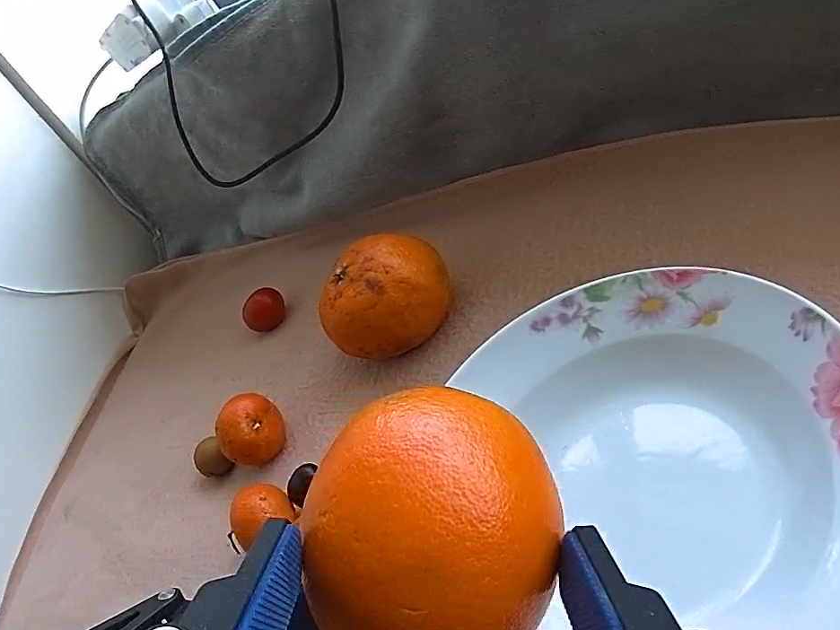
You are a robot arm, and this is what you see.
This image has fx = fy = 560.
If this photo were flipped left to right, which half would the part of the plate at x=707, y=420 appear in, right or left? left
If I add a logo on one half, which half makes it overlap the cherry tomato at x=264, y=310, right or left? left
